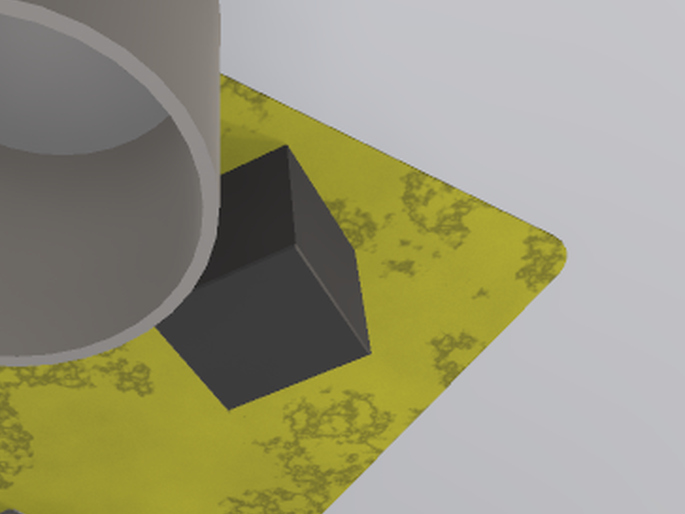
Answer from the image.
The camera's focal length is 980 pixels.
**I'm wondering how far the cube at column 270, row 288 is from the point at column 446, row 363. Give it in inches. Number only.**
4.2

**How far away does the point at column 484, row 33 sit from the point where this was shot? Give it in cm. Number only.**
25.3

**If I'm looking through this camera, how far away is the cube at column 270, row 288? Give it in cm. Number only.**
24.3

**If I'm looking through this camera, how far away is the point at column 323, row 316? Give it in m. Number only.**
0.251

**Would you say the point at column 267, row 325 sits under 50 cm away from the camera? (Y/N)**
Y

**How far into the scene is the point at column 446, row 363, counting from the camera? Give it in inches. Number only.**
13.0

